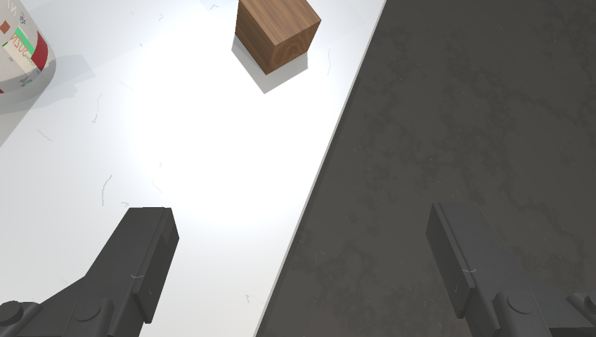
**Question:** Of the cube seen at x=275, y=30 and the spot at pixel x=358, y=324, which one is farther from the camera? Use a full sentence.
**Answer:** Of the spot at pixel x=358, y=324 and the cube seen at x=275, y=30, the more remote from the camera is the spot at pixel x=358, y=324.

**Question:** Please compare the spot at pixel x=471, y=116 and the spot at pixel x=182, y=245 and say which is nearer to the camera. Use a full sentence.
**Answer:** Checking the spot at pixel x=471, y=116 against the spot at pixel x=182, y=245, the one with less depth is the spot at pixel x=182, y=245.

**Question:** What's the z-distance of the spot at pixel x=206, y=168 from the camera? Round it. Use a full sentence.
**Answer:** The spot at pixel x=206, y=168 has a depth from the camera of 27 centimetres.

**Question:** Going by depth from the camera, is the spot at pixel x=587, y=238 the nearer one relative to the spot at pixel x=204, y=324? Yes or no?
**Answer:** no

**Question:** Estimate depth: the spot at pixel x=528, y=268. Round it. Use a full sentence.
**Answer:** Along the camera's viewing axis, the spot at pixel x=528, y=268 is 99 centimetres out.

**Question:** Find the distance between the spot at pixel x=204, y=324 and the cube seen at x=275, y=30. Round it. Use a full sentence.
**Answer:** The straight-line distance between the spot at pixel x=204, y=324 and the cube seen at x=275, y=30 is 19 centimetres.

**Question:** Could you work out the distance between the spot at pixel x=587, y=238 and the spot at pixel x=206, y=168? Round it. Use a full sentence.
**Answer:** A string stretched from the spot at pixel x=587, y=238 to the spot at pixel x=206, y=168 would measure 115 centimetres.

